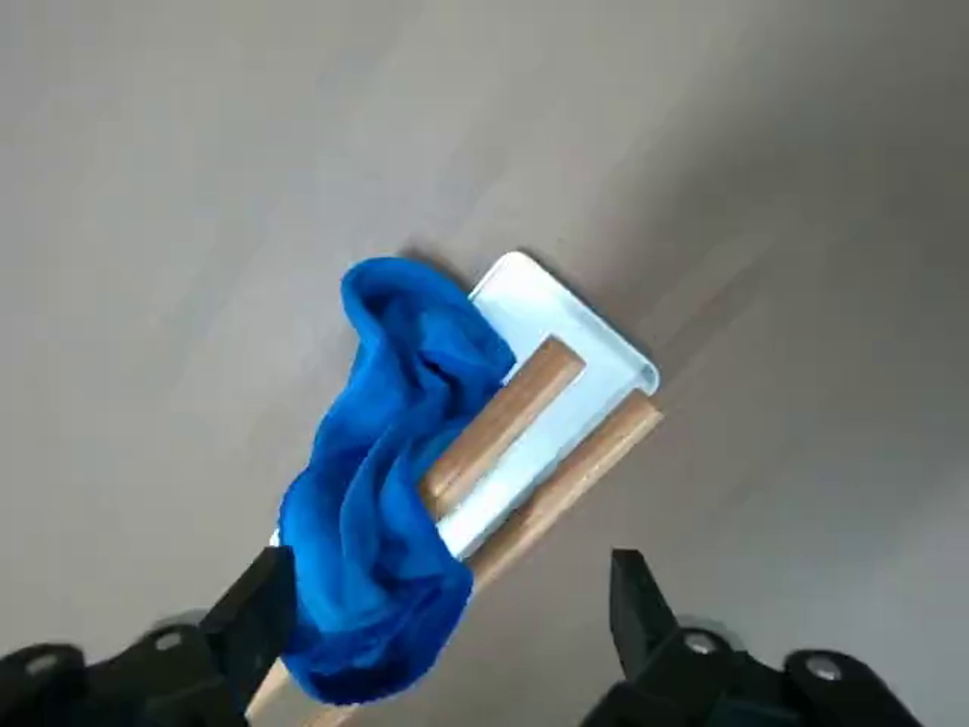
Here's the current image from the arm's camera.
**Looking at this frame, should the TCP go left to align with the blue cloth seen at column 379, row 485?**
yep

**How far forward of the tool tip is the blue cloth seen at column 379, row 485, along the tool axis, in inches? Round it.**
2 inches

